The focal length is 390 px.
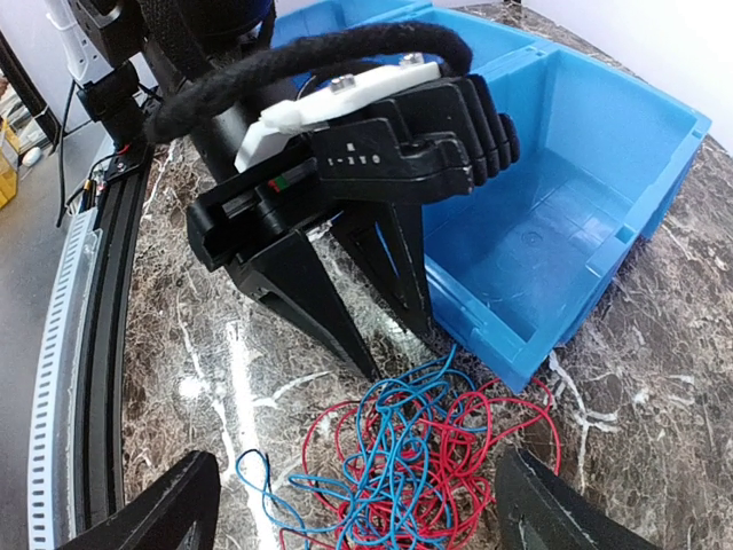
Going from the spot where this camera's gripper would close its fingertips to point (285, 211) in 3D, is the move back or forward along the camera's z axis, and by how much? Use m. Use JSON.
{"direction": "forward", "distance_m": 0.045}

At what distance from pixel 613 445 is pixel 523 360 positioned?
103 millimetres

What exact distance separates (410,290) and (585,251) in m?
0.19

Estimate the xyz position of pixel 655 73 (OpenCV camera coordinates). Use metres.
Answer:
(0.444, -0.299, 0.409)

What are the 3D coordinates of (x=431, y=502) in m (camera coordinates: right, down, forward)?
(0.044, 0.133, 0.202)

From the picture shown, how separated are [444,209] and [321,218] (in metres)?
0.17

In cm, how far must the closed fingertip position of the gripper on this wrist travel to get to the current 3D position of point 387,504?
13.7

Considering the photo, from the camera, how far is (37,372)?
30.2cm

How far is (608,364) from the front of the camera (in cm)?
22.7

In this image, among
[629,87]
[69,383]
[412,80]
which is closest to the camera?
[412,80]

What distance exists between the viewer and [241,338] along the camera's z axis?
0.959 ft

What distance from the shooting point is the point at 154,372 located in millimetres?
287

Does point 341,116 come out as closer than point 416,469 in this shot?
Yes

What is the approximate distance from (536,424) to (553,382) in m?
0.03

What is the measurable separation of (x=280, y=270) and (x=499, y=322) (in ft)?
0.41

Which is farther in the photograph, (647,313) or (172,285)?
(172,285)

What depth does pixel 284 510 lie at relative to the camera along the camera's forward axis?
214 millimetres

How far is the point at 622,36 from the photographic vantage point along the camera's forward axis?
437mm

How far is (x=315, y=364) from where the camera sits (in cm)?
26.9

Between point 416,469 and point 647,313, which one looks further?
point 647,313

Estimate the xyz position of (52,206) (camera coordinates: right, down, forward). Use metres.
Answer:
(-0.467, -0.106, 0.474)

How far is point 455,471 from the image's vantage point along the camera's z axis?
209 mm

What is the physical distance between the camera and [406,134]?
81 millimetres

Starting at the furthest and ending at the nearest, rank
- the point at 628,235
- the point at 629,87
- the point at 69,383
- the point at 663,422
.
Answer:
the point at 69,383 → the point at 629,87 → the point at 663,422 → the point at 628,235

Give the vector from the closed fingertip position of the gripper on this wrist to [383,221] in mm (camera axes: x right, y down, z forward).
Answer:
(11, -75, 69)

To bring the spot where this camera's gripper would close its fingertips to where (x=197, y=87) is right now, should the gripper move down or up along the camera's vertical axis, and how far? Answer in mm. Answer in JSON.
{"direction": "up", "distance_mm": 88}

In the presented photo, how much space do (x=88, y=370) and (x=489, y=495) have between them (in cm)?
34.5
